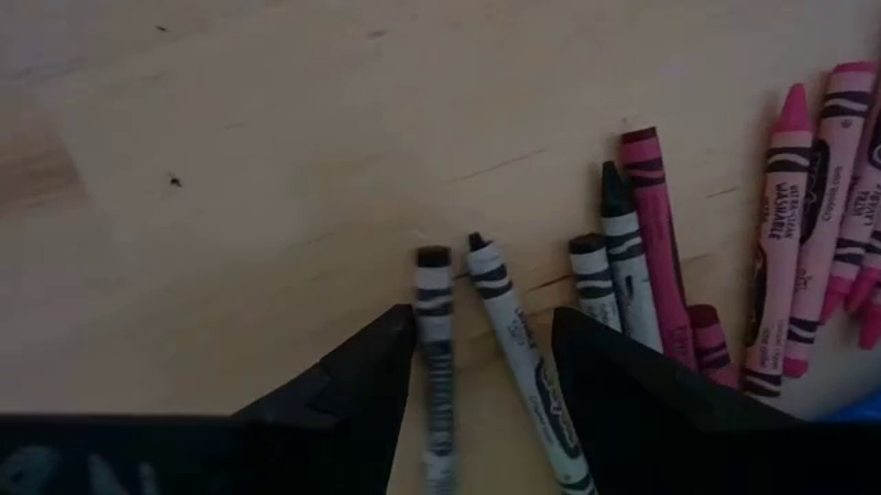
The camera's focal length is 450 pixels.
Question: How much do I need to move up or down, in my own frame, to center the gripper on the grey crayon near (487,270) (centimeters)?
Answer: up by 1.5 cm

